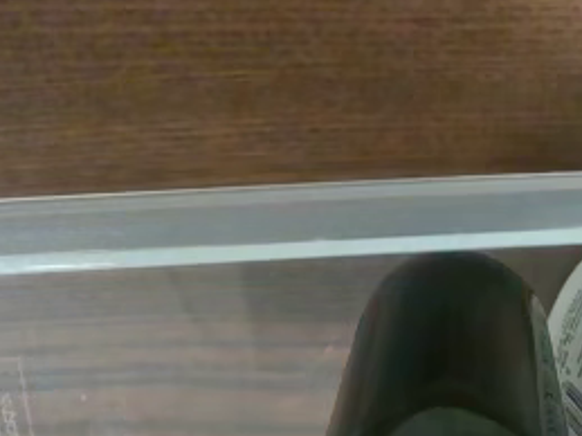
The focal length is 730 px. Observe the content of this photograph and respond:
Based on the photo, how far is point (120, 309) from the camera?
17.5 cm

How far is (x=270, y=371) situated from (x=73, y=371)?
46 millimetres

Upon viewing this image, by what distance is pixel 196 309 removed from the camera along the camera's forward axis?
0.173 m

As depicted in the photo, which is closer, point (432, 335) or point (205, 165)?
point (432, 335)

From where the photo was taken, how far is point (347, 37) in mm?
161

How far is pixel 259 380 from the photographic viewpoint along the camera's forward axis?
174 millimetres

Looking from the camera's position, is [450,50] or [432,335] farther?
[450,50]

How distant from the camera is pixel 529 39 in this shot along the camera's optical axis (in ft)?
0.516

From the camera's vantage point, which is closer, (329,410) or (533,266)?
(533,266)

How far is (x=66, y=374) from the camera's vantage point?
178 mm

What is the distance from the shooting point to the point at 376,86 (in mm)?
162

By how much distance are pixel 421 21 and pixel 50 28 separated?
7.9cm

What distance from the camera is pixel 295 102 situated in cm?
16.4

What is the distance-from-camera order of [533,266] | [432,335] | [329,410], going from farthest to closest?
1. [329,410]
2. [533,266]
3. [432,335]

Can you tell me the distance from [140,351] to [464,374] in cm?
10.5

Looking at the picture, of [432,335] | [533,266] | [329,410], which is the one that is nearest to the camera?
[432,335]

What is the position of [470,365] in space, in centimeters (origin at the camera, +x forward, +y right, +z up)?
(8.9, 2.3, -1.9)

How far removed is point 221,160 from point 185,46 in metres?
0.025

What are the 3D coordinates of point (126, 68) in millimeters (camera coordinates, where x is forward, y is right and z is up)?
(166, -34, 32)

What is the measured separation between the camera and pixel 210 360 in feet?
0.573

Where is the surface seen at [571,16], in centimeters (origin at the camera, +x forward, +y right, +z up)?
(15.6, 6.2, 4.4)

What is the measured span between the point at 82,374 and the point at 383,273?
0.074 metres
